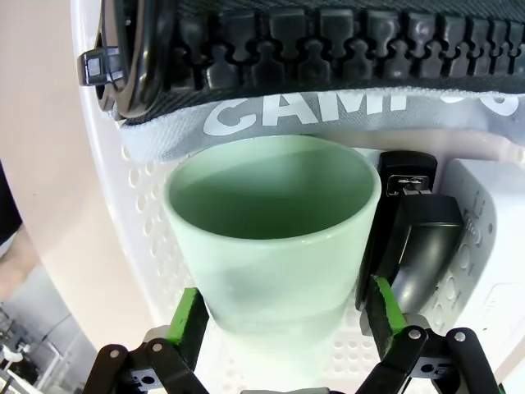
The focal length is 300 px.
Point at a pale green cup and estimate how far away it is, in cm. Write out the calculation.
Location: (271, 213)
Edges: (229, 342), (288, 136)
Span in the image = sqrt((288 - 229)^2 + (342 - 136)^2) = 214 px
True span: about 9.7 cm
Distance from the camera = focal length * true span / span in the image = 300 * 9.7 / 214 = 13.6 cm
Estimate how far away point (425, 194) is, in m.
0.129
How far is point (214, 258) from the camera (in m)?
0.090
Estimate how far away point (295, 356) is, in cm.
12.5
